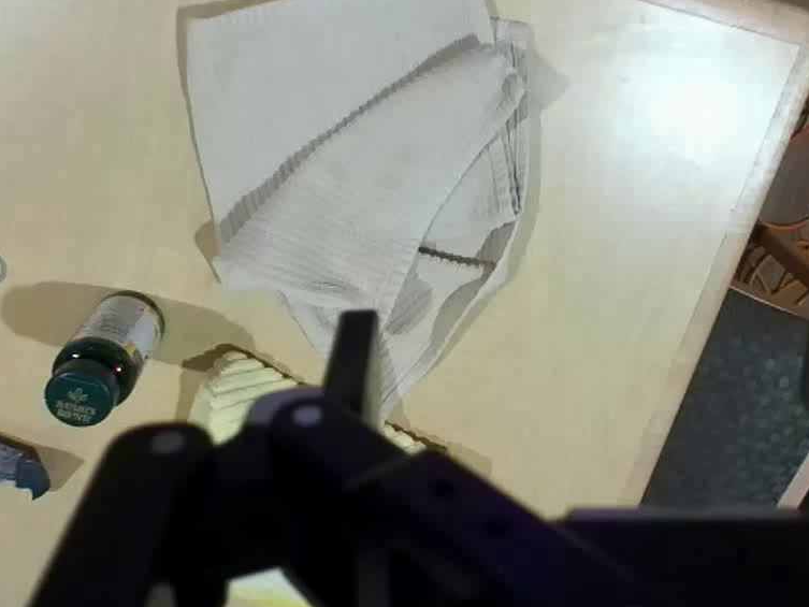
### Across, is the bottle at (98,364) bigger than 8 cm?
No.

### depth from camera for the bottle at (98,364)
Approx. 479 mm.

